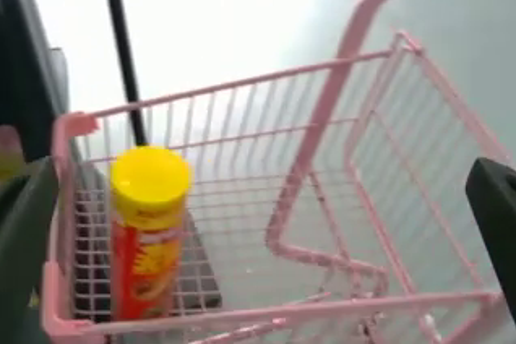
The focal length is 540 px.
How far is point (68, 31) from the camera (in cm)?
211.0
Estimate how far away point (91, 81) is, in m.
1.954
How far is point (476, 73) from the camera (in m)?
2.032
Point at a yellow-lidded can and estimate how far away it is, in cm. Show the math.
Pixel: (150, 172)
Edge pixels: (112, 232), (180, 232)
Size in the image = 180 - 112 = 68 px
True size ≈ 6.0 cm
Depth = focal length × true size / size in the image = 540 × 6.0 / 68 = 47.6 cm
